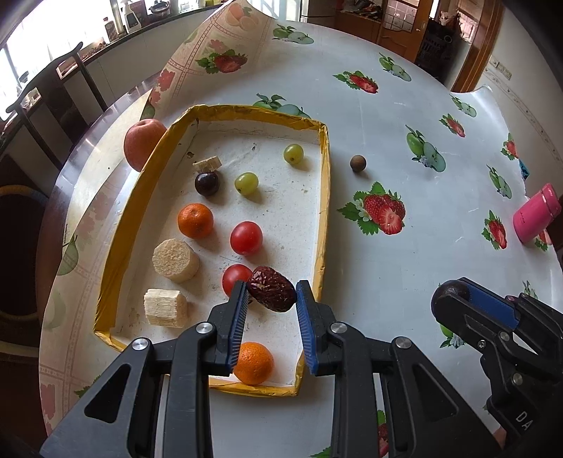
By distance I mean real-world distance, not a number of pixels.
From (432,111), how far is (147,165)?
54.1cm

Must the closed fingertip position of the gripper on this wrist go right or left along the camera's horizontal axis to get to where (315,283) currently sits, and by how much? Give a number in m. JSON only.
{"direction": "right", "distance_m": 0.038}

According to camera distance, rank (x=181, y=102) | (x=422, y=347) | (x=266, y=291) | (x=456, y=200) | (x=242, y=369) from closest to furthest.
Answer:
(x=266, y=291) → (x=242, y=369) → (x=422, y=347) → (x=456, y=200) → (x=181, y=102)

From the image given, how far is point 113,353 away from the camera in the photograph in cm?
15.7

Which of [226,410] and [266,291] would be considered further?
[226,410]

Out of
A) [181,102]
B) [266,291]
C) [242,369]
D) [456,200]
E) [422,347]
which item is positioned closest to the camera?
[266,291]

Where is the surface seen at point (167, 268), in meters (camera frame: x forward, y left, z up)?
(0.174, 0.091, -0.033)

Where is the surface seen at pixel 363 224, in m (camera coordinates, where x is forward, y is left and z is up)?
(0.231, -0.105, 0.007)

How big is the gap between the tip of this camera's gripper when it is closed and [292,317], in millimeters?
73

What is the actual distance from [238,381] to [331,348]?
119 millimetres

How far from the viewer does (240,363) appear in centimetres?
14.1

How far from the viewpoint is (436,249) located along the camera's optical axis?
215mm

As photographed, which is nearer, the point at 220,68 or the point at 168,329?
the point at 168,329

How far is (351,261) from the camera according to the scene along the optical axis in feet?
0.697

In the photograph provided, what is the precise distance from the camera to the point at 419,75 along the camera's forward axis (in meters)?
0.359

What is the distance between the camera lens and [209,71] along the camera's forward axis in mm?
304

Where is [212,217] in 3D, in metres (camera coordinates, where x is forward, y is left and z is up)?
(0.209, 0.057, 0.013)

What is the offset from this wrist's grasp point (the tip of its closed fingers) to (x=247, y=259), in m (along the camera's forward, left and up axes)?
(0.079, 0.023, 0.007)

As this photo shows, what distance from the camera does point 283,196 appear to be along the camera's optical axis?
0.241m

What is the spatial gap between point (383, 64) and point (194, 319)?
60.5cm

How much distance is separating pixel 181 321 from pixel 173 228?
4.02 inches

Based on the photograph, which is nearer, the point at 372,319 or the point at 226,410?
the point at 226,410

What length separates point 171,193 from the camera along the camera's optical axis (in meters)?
0.240

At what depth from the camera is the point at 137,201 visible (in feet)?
0.638

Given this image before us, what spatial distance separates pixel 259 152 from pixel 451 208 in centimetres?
29.5

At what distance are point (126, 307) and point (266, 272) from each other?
17.1 centimetres

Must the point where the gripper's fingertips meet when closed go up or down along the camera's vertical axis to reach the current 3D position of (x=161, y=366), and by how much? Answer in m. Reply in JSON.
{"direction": "down", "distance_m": 0.017}
